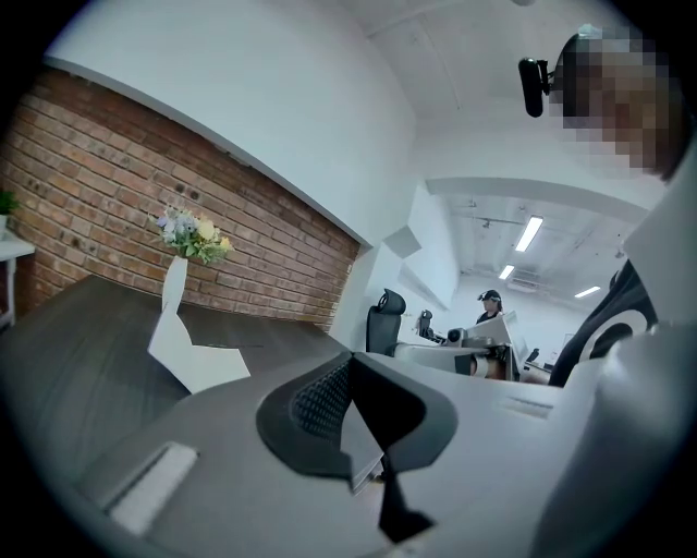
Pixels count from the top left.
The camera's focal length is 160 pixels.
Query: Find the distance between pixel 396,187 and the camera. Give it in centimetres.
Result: 115.8 centimetres.
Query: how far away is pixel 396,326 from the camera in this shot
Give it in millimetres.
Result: 1239 millimetres.
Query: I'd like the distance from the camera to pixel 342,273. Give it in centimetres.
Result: 119.3 centimetres.
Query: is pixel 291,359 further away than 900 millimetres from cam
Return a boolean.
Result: False
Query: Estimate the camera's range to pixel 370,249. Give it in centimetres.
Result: 119.3 centimetres.
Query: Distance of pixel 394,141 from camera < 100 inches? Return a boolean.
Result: True
